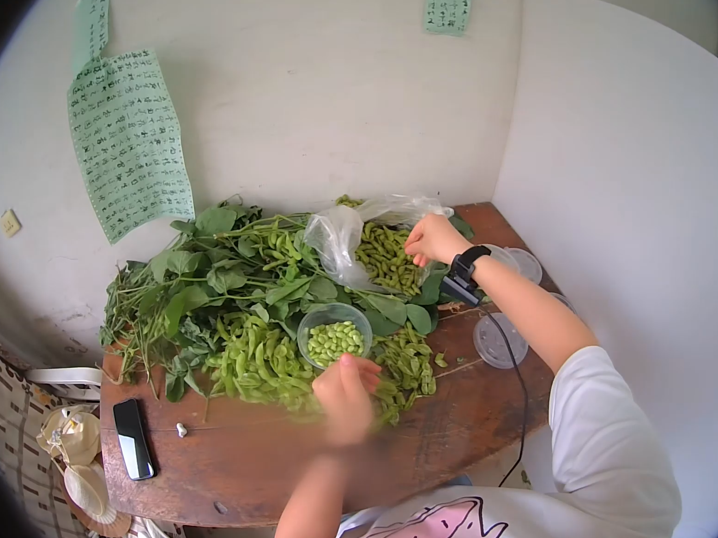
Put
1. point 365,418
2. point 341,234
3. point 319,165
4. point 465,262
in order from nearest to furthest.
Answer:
point 365,418
point 465,262
point 341,234
point 319,165

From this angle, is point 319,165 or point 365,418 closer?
point 365,418

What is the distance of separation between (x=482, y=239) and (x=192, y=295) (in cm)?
65.9

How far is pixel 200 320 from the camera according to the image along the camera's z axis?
473 millimetres

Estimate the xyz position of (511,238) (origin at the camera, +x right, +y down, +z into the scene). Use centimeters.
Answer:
(40.1, -8.0, 67.1)

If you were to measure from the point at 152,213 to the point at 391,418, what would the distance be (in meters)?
0.631

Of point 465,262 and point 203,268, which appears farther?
point 203,268

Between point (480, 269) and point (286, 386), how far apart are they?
339 millimetres

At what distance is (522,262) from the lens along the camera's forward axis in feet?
2.027

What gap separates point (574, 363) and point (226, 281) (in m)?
0.521

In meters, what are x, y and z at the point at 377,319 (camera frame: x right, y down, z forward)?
(0.035, 0.096, 0.529)

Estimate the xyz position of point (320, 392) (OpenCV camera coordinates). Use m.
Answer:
(-0.046, 0.145, 0.309)

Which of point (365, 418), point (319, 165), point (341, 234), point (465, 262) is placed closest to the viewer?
point (365, 418)

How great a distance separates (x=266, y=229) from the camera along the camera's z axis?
0.525 meters

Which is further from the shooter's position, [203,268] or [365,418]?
[203,268]

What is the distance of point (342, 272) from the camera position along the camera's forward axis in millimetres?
441

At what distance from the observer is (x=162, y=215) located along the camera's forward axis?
0.516m

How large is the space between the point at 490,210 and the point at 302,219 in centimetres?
54.0

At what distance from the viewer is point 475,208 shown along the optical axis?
76.2cm

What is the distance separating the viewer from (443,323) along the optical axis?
1.685 feet

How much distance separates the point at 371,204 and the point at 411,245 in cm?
12.9

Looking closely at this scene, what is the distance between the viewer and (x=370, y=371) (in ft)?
1.104

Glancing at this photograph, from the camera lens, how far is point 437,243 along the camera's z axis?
16.60 inches
